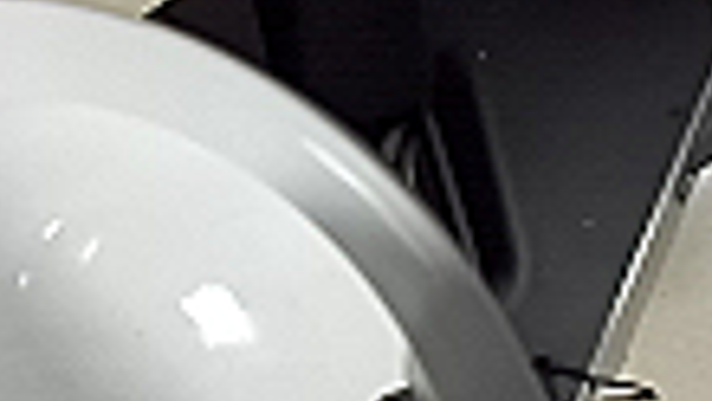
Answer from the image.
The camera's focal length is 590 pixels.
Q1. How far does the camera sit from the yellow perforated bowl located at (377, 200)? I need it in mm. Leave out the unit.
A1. Not in view.

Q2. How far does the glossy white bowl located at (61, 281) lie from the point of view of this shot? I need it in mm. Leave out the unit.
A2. 178

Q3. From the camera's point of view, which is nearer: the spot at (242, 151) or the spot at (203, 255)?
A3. spot at (242, 151)

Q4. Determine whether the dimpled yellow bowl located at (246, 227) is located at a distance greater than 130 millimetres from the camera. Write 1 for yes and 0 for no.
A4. Can't see any dimpled yellow bowl.

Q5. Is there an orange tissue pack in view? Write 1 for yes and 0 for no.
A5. 0

